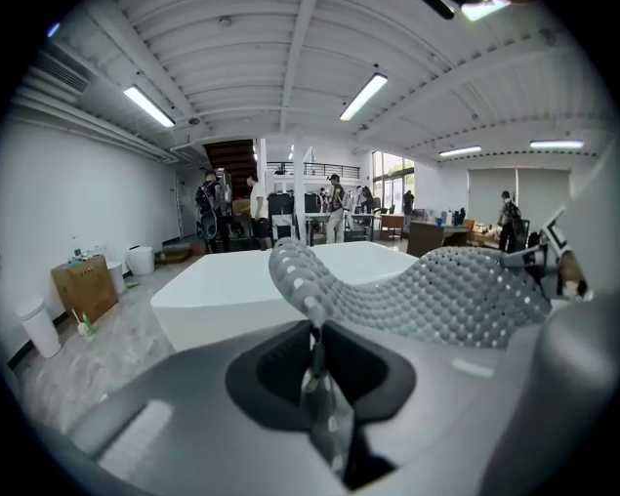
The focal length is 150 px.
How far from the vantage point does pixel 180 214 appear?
10.820 feet

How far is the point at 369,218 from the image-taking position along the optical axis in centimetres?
348.6

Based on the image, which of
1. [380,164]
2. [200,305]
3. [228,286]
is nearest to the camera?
[200,305]

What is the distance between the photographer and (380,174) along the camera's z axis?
5.000 meters

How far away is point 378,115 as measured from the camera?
2.052 meters

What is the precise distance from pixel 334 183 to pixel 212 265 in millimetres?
2494

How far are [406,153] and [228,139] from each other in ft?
14.814

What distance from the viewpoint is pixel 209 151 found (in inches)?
107.85

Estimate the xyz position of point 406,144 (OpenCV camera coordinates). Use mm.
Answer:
(2556, -2768, 2992)

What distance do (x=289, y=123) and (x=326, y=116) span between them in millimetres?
788

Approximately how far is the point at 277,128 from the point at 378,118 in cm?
200.4

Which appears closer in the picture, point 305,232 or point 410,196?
point 305,232

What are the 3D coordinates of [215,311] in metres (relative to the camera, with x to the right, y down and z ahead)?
(-0.334, 0.226, 0.449)

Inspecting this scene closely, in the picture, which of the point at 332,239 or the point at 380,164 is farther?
the point at 380,164

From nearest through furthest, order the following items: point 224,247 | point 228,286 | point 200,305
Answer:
point 200,305 → point 228,286 → point 224,247

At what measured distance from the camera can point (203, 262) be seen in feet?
2.875

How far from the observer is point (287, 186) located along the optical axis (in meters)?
6.729

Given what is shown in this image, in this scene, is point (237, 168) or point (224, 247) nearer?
point (224, 247)

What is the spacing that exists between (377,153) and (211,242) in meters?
6.217

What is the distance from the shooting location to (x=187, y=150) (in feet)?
8.153

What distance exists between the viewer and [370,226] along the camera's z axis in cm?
359.7

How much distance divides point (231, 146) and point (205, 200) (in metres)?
1.860

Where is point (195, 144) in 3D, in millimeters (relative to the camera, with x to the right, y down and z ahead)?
(-2477, -2214, 2326)
